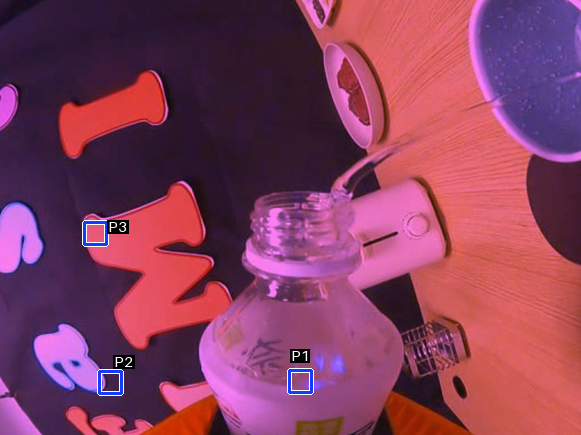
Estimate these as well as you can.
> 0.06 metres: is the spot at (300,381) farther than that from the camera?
Yep.
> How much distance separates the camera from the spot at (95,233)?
About 0.789 metres.
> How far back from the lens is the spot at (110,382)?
About 0.815 metres.
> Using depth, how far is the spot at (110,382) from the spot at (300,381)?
About 0.982 metres.
